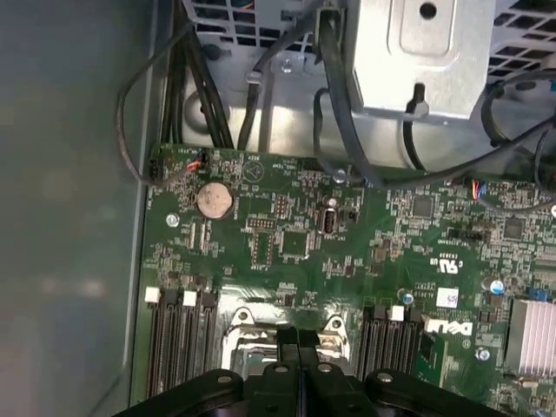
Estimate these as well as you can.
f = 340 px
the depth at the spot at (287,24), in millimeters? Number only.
176
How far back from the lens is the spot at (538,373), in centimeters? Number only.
20.9
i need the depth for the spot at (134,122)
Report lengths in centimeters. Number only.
17.8
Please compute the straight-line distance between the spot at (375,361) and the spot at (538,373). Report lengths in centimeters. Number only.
10.1
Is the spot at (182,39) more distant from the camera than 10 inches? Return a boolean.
False
